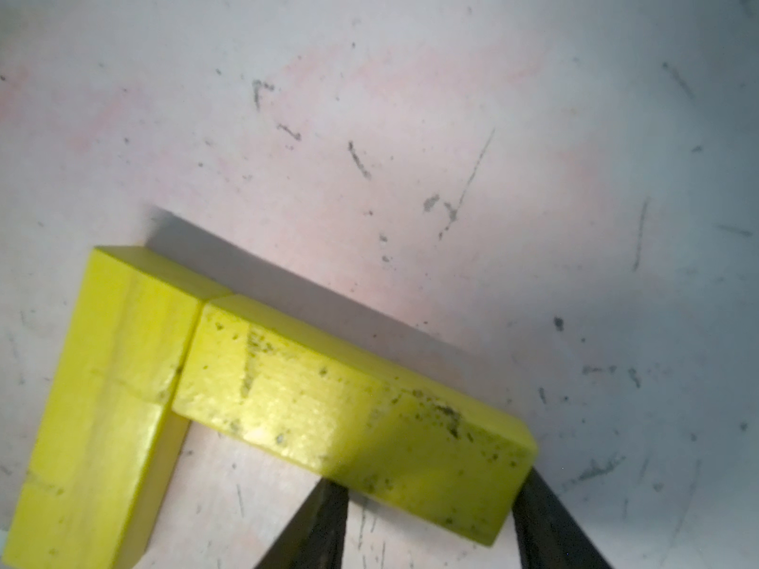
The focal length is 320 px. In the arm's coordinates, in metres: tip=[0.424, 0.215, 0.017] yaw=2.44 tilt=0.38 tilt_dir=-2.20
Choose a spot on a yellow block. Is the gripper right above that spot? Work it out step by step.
Yellow block: at (355, 418)
Going straight down, the gripper lands at: (421, 477)
Offset right in the image ≈ -0.017 m
Offset up in the image ≈ 0.022 m
Image right, in the arm's axes = (cos(yaw), sin(yaw)) = (cos(2.44), sin(2.44)) = (-0.764, 0.645)
Image up, in the arm's axes = (-sin(yaw), cos(yaw)) = (-0.645, -0.764)
Move = offset right × image right + offset up × image up = -0.017 × (-0.764, 0.645) + 0.022 × (-0.645, -0.764) = (-0.001, -0.028) m
Target = tip + move = (0.424, 0.215) + (-0.001, -0.028) = (0.423, 0.187) m
Length of the move = √((-0.001)² + (-0.028)²) = 0.028 m
Lined up (within 0.02 m)? 0.028 ≥ 0.02, so no
